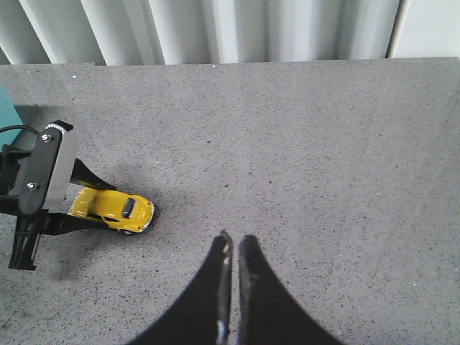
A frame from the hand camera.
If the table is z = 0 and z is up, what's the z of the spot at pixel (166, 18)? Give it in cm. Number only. 8.4
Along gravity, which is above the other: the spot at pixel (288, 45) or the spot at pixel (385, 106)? spot at pixel (288, 45)
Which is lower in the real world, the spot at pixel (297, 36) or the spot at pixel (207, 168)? spot at pixel (207, 168)
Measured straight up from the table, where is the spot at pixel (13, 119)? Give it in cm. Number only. 3.5
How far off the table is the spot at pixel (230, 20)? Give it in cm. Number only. 7.9
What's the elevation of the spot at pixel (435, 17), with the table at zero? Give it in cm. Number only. 7.6
